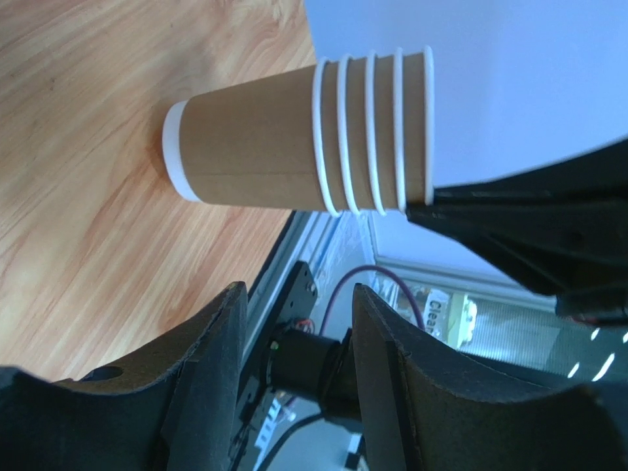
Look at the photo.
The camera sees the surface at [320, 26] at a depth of 462 mm.
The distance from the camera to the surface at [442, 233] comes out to 217 mm.
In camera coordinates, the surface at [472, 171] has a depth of 562 mm.
